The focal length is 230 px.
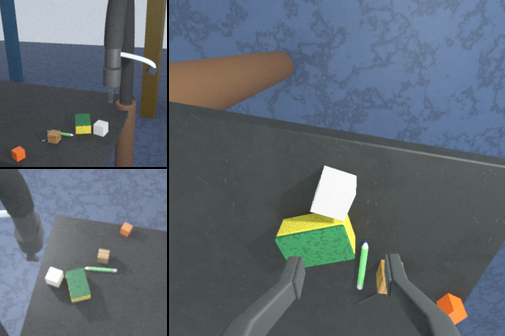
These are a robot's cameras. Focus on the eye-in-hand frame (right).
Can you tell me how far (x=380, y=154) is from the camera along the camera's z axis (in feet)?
0.871

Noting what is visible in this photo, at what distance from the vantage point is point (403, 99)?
32.16 inches

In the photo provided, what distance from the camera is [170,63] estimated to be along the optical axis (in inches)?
13.74

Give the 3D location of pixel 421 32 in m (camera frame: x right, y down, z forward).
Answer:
(0.270, -0.430, 0.714)

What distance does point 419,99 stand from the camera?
812 millimetres

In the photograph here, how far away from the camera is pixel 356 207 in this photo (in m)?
0.305

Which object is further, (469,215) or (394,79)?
(394,79)

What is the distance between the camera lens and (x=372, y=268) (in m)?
0.359

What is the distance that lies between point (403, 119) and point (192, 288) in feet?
2.498

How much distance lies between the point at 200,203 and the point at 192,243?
0.080 m

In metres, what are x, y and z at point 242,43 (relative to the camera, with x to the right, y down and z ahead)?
(-0.302, -0.403, 0.788)

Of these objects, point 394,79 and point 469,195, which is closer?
point 469,195

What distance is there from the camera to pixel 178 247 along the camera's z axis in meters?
0.366

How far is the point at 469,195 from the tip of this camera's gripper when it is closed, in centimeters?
21.7

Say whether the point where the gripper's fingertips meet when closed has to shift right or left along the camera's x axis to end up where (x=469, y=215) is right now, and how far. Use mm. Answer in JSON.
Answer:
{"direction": "right", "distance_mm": 174}

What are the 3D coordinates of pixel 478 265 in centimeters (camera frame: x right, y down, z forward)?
(21.9, 15.1, 33.9)

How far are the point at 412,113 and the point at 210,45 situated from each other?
2.344 feet

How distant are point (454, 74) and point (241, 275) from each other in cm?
82.9

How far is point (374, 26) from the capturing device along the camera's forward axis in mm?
722

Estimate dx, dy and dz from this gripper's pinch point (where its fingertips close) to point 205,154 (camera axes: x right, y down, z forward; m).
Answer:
(-0.155, -0.074, 0.145)

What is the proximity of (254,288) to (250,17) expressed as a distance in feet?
2.502

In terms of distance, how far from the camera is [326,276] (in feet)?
1.234

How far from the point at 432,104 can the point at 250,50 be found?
0.647 metres

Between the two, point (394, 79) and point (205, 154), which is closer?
point (205, 154)
